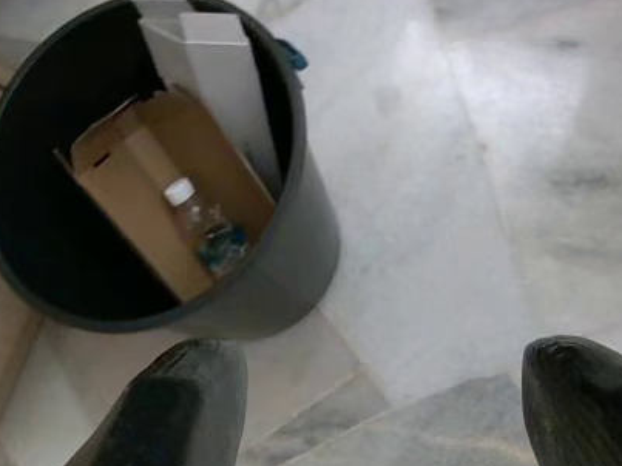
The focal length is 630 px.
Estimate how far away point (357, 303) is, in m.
0.735
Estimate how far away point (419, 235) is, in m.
0.734
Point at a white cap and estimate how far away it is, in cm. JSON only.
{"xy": [178, 190], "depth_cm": 67.0}
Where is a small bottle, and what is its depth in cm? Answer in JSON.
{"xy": [219, 244], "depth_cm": 70.0}
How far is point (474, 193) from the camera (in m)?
0.731
